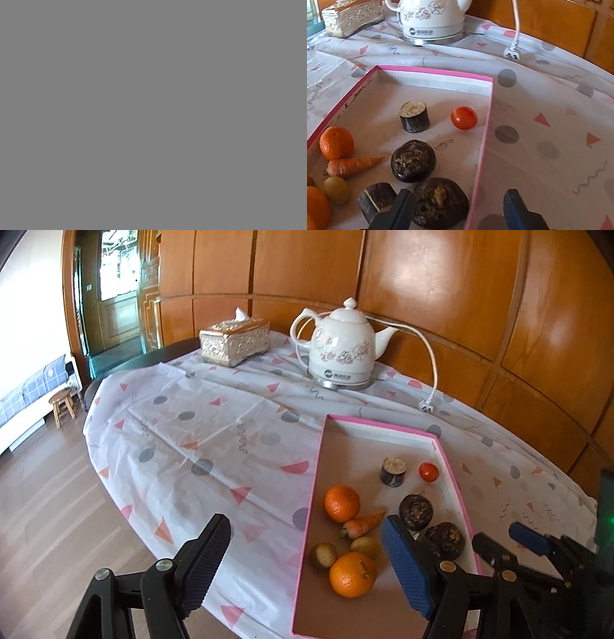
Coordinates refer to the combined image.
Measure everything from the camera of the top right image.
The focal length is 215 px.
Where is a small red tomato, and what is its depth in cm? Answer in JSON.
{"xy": [464, 118], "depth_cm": 24.4}
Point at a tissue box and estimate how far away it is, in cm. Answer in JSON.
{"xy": [353, 13], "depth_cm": 49.2}
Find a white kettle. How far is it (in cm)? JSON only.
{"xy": [433, 8], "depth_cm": 38.1}
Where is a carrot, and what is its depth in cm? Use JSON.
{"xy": [351, 167], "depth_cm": 19.6}
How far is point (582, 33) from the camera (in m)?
0.364
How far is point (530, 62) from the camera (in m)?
0.399
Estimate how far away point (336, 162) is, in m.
0.191
